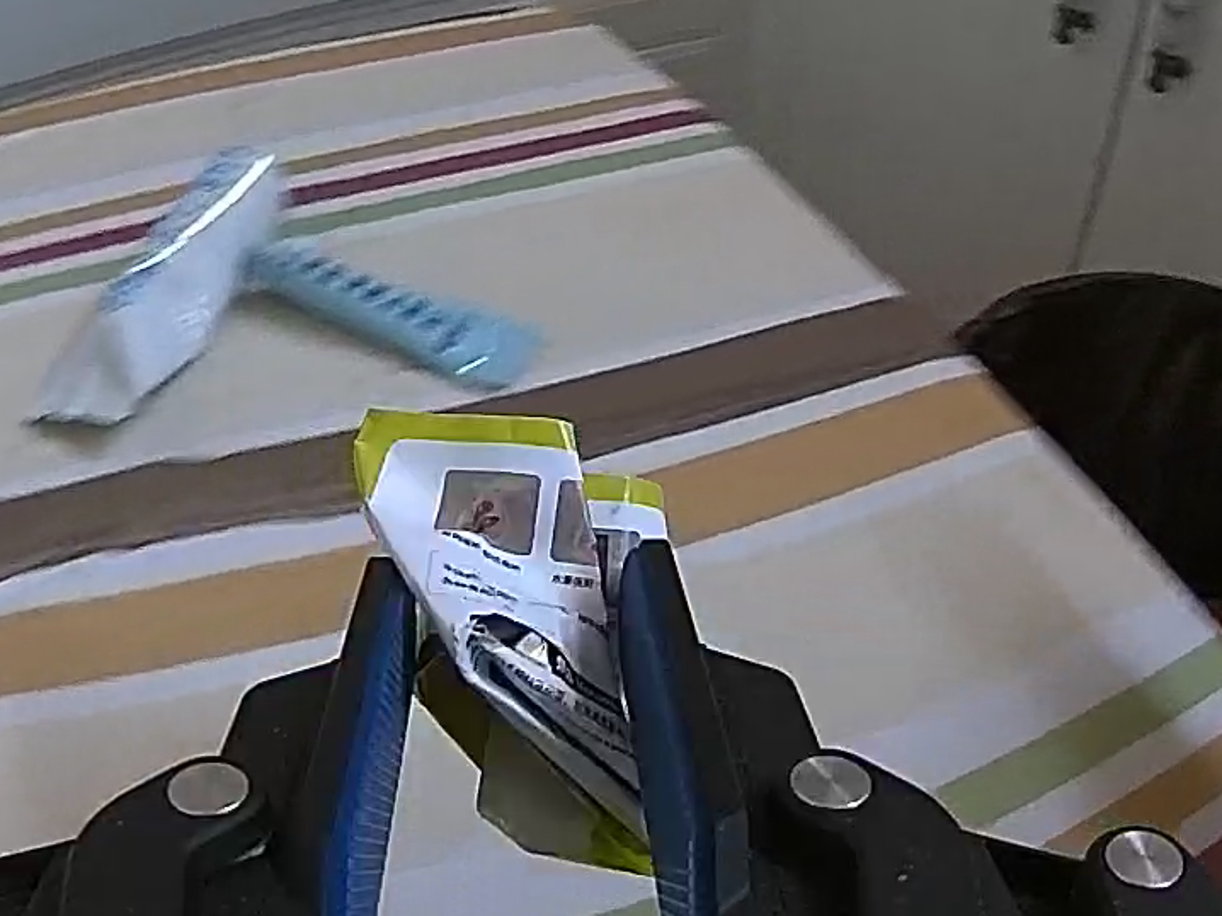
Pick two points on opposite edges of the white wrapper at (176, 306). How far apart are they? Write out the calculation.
True span ≈ 3.1 cm
Edge pixels: (126, 266), (212, 334)
Apparent span = √((212 - 126)² + (334 - 266)²) = 110 px
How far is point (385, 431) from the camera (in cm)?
12.8
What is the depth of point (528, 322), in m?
0.292
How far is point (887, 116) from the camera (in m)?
0.781
